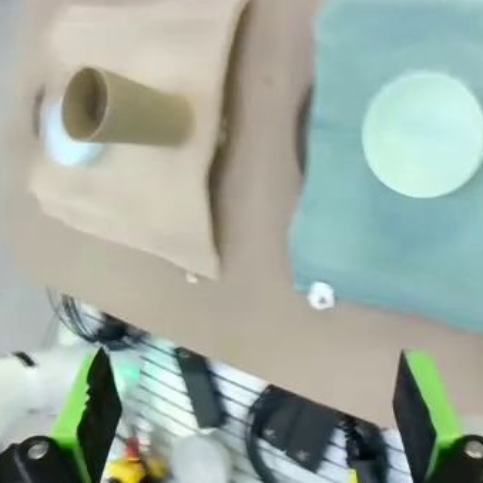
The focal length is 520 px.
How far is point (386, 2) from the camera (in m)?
0.49
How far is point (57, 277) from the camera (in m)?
0.85
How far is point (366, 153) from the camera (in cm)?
47.5
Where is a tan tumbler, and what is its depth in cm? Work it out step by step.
Location: (130, 121)
Opposite edges: (125, 143), (128, 79)
Span in pixels = sqrt((128 - 125)**2 + (143 - 79)**2) = 64 px
Physical span ~ 7.4 cm
Distance from the camera = focal length * physical span / span in pixels = 520 * 7.4 / 64 = 60.1 cm
